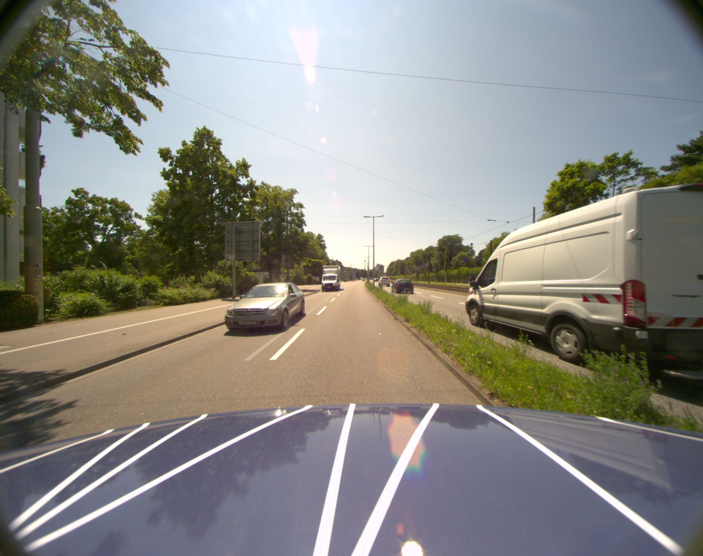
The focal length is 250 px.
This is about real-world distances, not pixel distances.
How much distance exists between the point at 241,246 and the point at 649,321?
1989cm

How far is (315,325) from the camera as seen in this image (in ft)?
29.0

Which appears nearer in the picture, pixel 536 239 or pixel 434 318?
pixel 536 239

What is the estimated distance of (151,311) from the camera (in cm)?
1159

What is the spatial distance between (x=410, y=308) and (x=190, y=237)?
85.7 ft

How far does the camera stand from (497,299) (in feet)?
20.7

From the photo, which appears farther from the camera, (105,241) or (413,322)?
(105,241)

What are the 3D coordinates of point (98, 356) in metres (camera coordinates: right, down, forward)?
(-5.49, 1.63, 5.33)

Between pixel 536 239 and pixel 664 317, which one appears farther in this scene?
pixel 536 239

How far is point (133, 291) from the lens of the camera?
11.7m

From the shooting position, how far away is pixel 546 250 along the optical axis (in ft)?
15.6

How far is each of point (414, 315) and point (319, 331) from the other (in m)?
3.31

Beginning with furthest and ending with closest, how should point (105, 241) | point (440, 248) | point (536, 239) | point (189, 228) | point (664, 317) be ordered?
point (440, 248) → point (105, 241) → point (189, 228) → point (536, 239) → point (664, 317)

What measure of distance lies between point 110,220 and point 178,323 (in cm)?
3892

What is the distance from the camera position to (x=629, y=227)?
10.9 ft

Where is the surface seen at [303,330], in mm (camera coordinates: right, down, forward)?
(-1606, 1608, 7976)

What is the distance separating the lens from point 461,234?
7409 cm

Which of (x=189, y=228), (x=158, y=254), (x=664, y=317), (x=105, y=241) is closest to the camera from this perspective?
(x=664, y=317)

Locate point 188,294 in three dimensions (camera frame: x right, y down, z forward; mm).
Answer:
(-9889, 805, 14802)

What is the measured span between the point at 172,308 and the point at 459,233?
75.8 m

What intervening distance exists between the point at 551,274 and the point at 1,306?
1356 centimetres

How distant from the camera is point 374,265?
28.9 meters

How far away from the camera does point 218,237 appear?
2441cm
